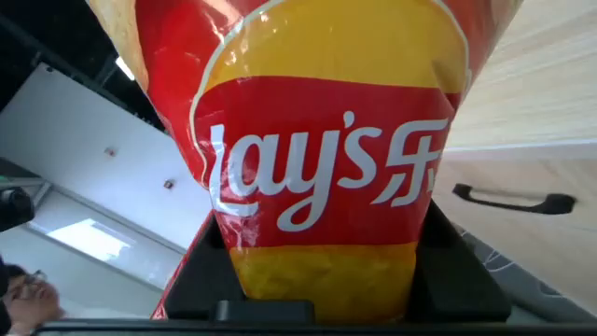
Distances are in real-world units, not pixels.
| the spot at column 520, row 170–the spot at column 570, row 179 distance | 0.029 m |
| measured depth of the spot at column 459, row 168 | 0.284 m |
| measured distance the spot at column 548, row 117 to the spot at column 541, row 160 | 0.040 m |
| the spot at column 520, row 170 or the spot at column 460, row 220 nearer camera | The spot at column 520, row 170 |
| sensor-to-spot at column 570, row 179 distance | 0.197 m |
